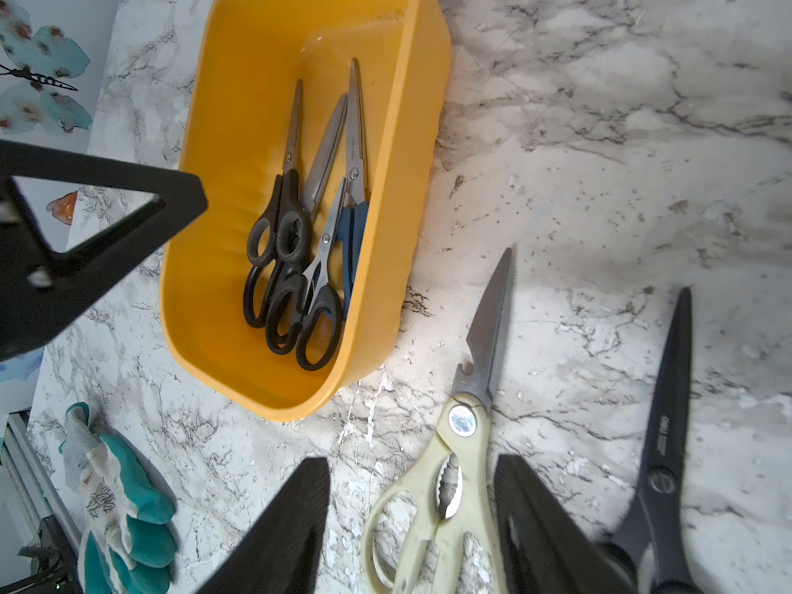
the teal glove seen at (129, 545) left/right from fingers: left 236 mm
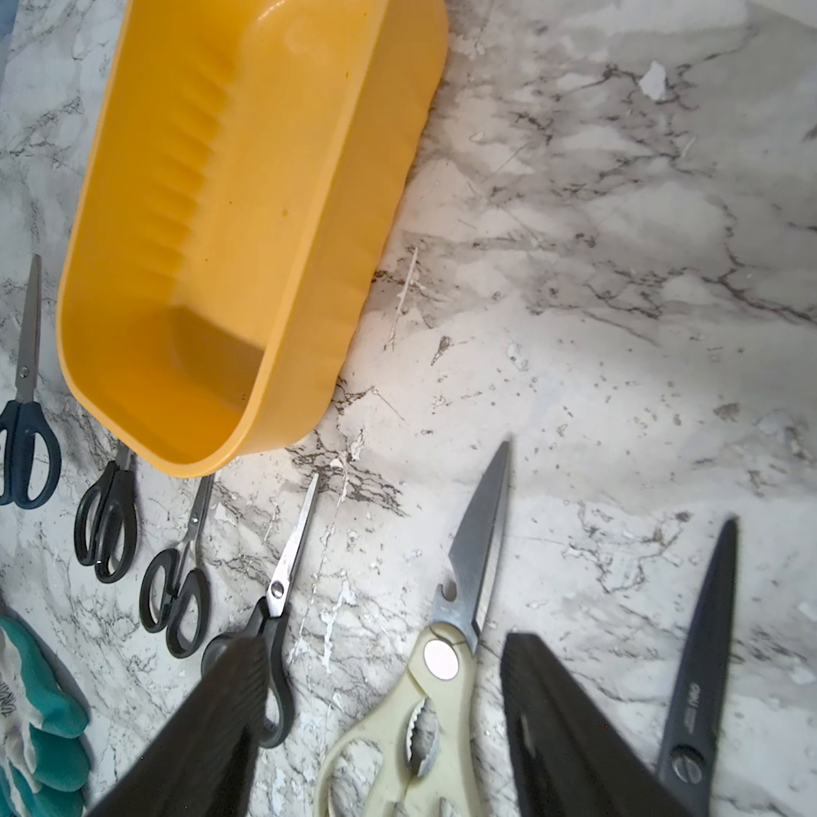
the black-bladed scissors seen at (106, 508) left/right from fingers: left 184 mm
